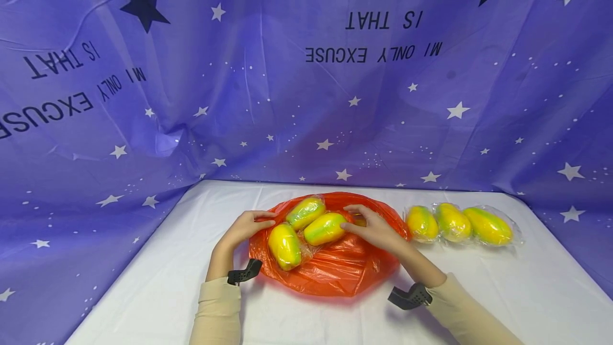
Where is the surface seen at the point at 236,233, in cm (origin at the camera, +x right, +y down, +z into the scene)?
(-14.6, 13.8, 45.8)

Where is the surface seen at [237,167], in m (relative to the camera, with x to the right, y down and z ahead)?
(-0.220, -0.019, 0.705)

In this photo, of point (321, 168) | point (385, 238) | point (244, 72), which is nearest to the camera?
point (385, 238)

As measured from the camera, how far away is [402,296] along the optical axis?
0.360 metres

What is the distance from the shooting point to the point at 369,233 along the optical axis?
41.6 cm

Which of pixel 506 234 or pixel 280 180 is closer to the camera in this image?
pixel 506 234

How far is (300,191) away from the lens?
27.80 inches

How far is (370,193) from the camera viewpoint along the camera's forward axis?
27.03 inches

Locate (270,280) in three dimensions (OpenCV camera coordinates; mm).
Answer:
(-79, 254, 478)

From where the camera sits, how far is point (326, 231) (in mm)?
514

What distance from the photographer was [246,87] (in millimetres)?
504

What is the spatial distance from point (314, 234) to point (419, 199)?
347 mm

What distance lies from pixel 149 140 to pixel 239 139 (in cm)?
20.4

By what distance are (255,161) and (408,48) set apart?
0.473m

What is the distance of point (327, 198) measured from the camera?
1.927ft

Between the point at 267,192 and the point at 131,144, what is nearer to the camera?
the point at 131,144

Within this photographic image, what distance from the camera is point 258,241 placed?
1.605 ft

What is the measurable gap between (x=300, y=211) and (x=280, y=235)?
0.083m

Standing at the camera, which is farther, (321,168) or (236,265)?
(321,168)

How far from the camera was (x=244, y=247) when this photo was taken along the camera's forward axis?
53.9 centimetres

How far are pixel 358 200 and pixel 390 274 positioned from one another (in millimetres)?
198

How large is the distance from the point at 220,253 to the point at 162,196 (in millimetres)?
335

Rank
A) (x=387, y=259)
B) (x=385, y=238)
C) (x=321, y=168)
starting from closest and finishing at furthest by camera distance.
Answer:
(x=385, y=238), (x=387, y=259), (x=321, y=168)
